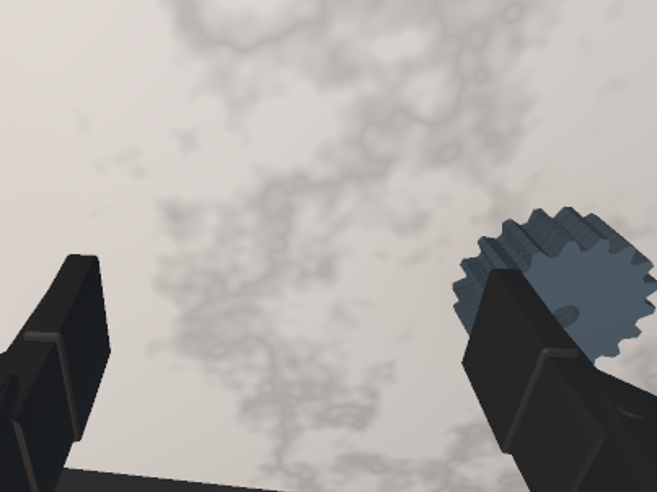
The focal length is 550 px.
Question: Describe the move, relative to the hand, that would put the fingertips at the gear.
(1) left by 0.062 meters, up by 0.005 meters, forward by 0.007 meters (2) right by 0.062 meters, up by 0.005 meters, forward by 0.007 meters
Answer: (2) right by 0.062 meters, up by 0.005 meters, forward by 0.007 meters

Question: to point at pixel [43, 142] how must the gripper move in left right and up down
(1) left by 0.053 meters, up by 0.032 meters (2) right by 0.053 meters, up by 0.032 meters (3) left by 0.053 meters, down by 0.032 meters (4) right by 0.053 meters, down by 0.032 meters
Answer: (1) left by 0.053 meters, up by 0.032 meters

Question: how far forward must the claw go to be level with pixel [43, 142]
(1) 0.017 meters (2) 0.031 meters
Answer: (1) 0.017 meters

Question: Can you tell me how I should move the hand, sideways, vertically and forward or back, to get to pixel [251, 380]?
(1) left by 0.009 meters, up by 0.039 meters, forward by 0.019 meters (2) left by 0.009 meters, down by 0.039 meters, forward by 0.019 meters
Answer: (2) left by 0.009 meters, down by 0.039 meters, forward by 0.019 meters

